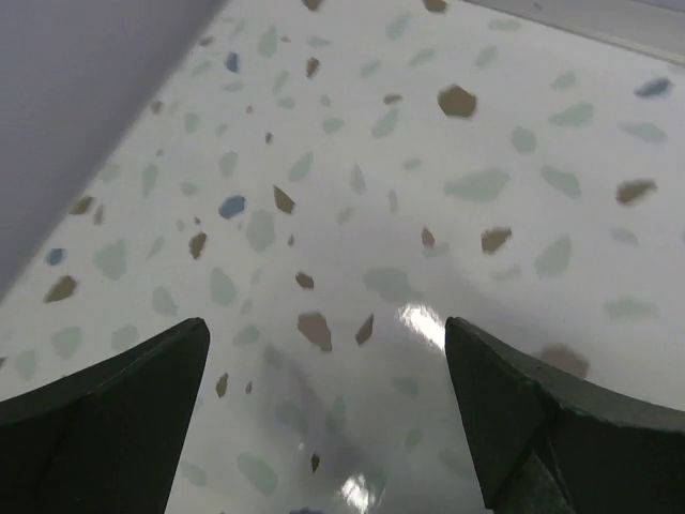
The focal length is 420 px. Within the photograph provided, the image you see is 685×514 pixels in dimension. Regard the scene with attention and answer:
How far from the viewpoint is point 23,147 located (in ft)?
0.827

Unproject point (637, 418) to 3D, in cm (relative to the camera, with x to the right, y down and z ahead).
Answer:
(4.7, 2.6, 6.7)

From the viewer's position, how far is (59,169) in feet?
0.742

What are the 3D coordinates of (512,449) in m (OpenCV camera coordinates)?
(0.037, 0.043, 0.094)

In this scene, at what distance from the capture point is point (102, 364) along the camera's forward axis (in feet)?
0.328

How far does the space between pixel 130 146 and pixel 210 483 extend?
0.159 meters

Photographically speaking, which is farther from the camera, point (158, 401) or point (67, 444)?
point (158, 401)

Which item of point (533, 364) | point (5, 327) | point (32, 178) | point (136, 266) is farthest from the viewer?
point (32, 178)

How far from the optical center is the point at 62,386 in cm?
8.7

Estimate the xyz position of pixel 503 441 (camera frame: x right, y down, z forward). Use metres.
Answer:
(0.037, 0.043, 0.099)

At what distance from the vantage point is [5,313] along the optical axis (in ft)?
0.720

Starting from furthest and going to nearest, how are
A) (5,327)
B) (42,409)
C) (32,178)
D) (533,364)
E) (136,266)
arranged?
(32,178)
(5,327)
(136,266)
(533,364)
(42,409)

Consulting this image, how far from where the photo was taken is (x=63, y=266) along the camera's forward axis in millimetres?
206

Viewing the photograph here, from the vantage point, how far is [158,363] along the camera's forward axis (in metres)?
0.110

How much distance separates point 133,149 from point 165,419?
0.144 meters

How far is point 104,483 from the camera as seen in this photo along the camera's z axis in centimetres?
8.5

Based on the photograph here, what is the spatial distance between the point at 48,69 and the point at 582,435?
0.325 m

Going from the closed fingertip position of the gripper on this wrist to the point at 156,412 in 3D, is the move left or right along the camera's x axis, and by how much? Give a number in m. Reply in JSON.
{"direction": "left", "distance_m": 0.042}

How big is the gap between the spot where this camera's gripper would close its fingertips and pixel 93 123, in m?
0.178

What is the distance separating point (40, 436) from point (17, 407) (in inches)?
0.52

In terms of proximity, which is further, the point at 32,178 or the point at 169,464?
the point at 32,178

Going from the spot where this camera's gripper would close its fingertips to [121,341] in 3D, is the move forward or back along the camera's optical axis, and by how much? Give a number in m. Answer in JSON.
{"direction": "forward", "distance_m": 0.029}

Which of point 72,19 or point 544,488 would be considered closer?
point 544,488

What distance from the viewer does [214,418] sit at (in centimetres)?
15.4

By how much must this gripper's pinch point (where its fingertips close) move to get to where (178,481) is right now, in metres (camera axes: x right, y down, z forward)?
(-0.055, 0.058, 0.005)

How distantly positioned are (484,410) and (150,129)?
0.192 metres

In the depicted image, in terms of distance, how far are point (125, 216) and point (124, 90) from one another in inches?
2.89
